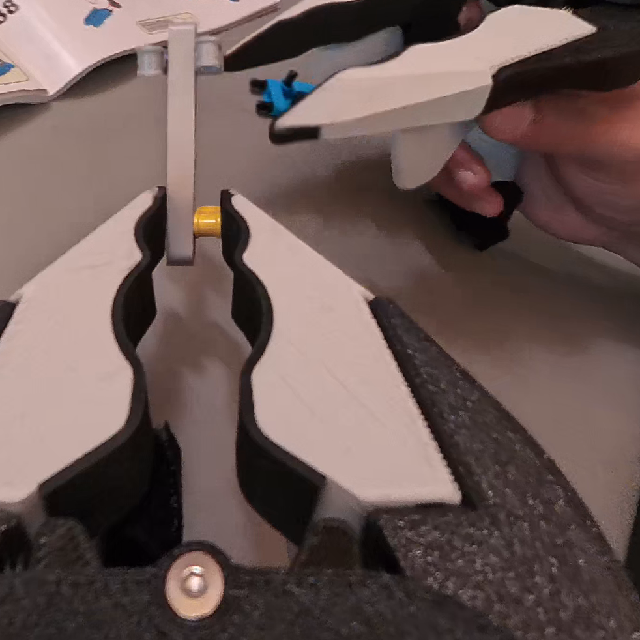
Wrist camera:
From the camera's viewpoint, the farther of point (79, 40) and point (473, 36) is point (79, 40).
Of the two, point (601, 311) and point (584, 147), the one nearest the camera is point (584, 147).
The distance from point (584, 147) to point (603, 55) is 0.06 m.
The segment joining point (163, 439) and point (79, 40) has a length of 0.17 m.
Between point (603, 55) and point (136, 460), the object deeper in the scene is point (603, 55).
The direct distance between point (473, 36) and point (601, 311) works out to 0.22 m.
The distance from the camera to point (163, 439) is 0.17 m.
